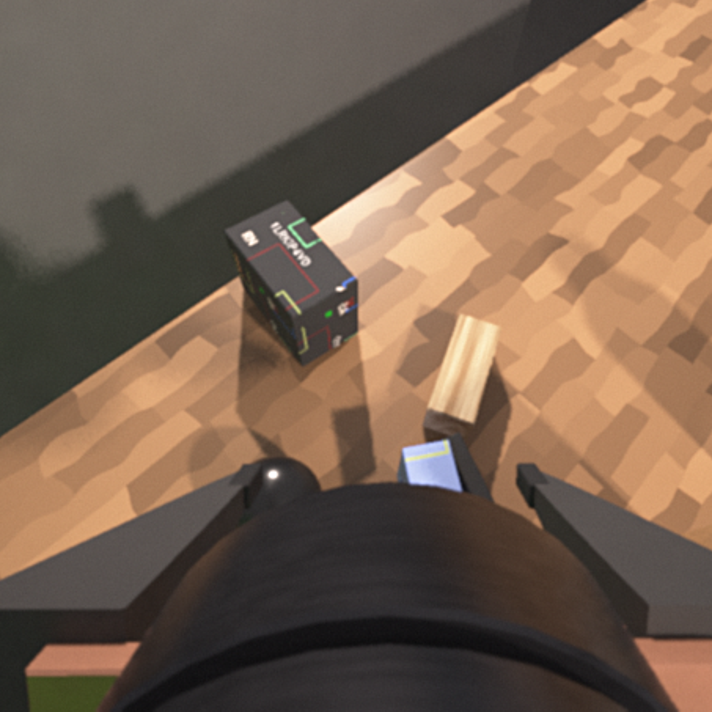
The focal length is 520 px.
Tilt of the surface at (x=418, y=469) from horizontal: 0°
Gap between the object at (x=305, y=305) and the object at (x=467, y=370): 0.052 meters
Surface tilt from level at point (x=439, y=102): 90°
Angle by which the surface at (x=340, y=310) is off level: 90°
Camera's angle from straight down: 28°
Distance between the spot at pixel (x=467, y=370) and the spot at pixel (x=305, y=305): 0.088 meters
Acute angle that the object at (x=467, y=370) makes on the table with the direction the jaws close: 70°
